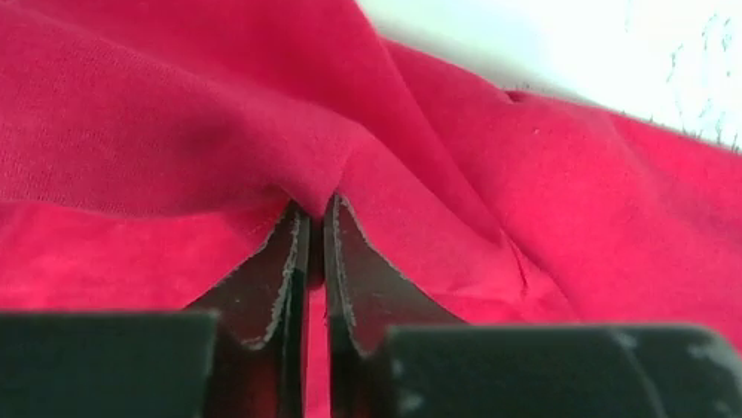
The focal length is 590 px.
(1) gripper has to go left to reach the red cloth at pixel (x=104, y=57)? Format: JSON
Solution: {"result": true}
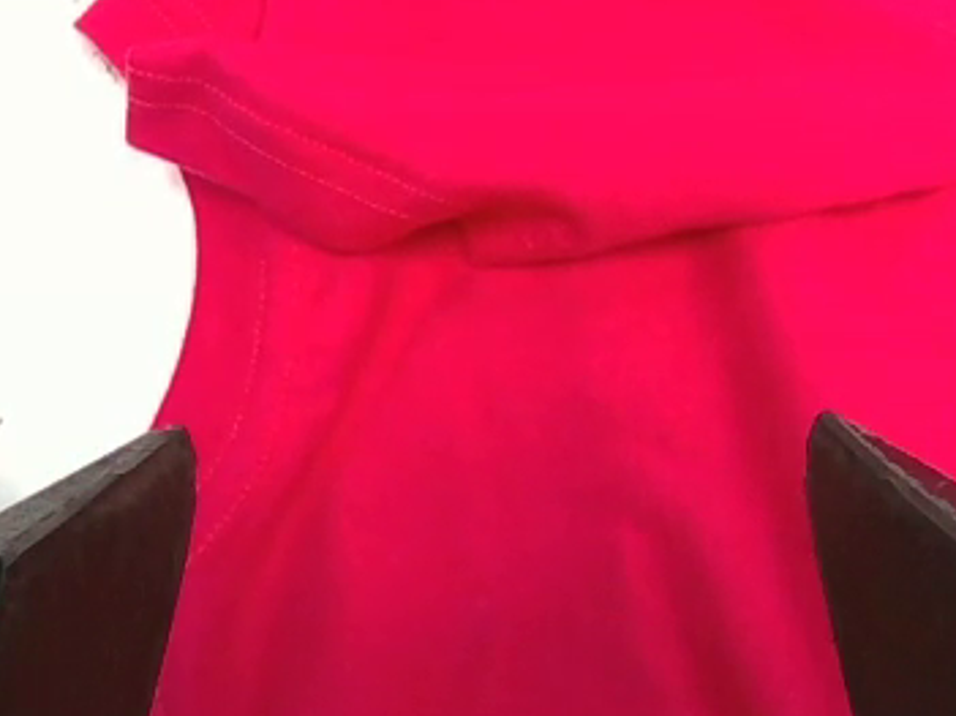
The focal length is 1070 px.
(2) gripper has to go left to reach the red cloth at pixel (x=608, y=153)? Format: JSON
Solution: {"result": false}
